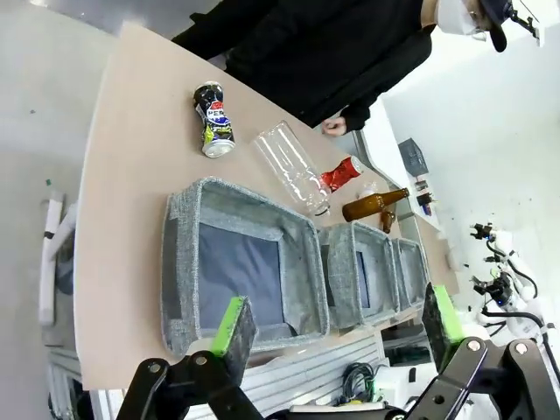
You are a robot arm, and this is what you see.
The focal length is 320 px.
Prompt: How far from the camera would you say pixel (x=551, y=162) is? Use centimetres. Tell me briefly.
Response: Measured from the camera, pixel (x=551, y=162) is 246.2 centimetres away.

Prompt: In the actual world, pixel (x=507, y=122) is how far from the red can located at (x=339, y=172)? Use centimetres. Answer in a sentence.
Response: Going straight from pixel (x=507, y=122) to the red can located at (x=339, y=172) covers 313.3 centimetres.

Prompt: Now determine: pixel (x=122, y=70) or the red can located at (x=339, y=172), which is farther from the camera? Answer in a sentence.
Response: Seen from the camera, of pixel (x=122, y=70) and the red can located at (x=339, y=172) the further one is the red can located at (x=339, y=172).

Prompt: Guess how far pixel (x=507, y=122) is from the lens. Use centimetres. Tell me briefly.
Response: The distance from the camera to pixel (x=507, y=122) is 269.7 centimetres.

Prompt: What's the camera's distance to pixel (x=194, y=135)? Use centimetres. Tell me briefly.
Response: The depth of pixel (x=194, y=135) is 52.8 centimetres.

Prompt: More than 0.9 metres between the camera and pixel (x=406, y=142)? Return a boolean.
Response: True

